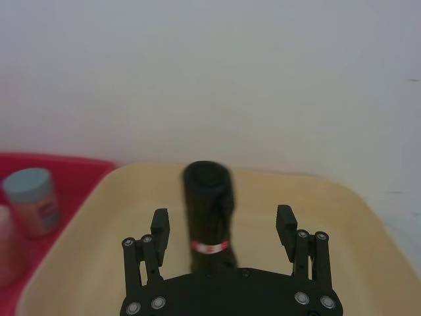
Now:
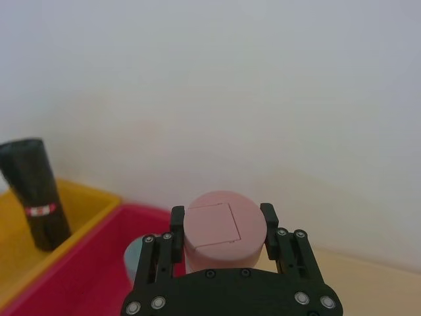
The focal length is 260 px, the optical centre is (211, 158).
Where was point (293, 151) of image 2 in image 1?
[140, 86]
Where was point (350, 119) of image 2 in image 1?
[172, 57]
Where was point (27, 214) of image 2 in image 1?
out of view
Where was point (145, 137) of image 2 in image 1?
[16, 86]
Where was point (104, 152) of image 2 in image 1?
out of view
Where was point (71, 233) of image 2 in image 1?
out of view
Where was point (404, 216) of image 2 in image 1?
[219, 126]
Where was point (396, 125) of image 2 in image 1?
[199, 60]
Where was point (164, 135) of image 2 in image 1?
[35, 83]
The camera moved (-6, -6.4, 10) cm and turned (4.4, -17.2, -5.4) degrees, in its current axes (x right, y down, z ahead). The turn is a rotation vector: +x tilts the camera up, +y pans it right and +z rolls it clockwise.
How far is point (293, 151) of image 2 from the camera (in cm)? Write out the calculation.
In image 1: (140, 86)
Lens distortion: small
With the camera's turn undone = (140, 86) rotated by (-4.4, 17.2, 5.4) degrees = (226, 107)
Shift in x = 226 - 293 = -67 px
Pixels from centre = 226 - 211 = 15 px
Depth = (focal length * move right - pixels from centre * move ahead) / shift = (260 * (-6) - 15 * 10) / (-67) = (-1560 - 150) / (-67) = -1710 / (-67) = 25.5 cm
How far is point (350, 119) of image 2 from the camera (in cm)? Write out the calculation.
In image 1: (172, 57)
Lens distortion: small
With the camera's turn undone = (172, 57) rotated by (-4.4, 17.2, 5.4) degrees = (259, 79)
Shift in x = 259 - 350 = -91 px
Pixels from centre = 259 - 211 = 48 px
Depth = (focal length * move right - pixels from centre * move ahead) / shift = (260 * (-6) - 48 * 10) / (-91) = (-1560 - 480) / (-91) = -2040 / (-91) = 22.4 cm
